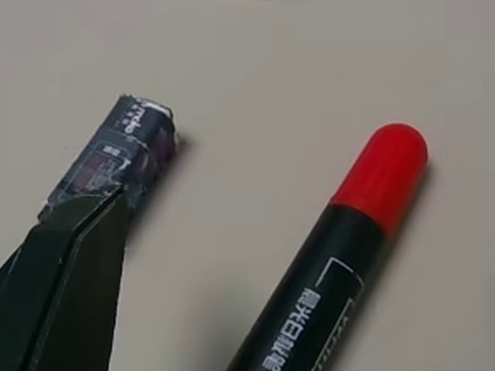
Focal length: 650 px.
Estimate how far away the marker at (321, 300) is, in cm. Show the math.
Physical size ≈ 1.8 cm
Opposite edges: (282, 277), (349, 317)
Apparent size = √((349 − 282)² + (317 − 277)²) = 78 px
Distance from the camera = focal length × physical size ÷ apparent size = 650 × 1.8 ÷ 78 = 15.0 cm
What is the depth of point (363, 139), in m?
0.186
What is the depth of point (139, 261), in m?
0.167
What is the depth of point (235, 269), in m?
0.166
